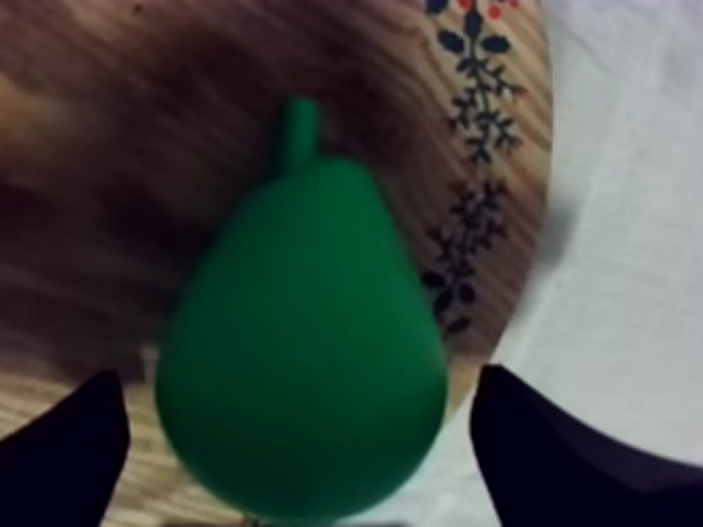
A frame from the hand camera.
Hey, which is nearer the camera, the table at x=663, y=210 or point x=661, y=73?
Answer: Point x=661, y=73.
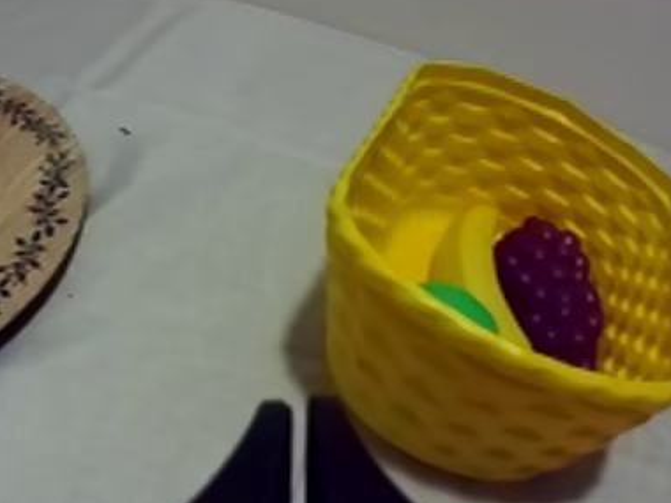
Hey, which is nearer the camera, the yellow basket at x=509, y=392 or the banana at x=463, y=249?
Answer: The yellow basket.
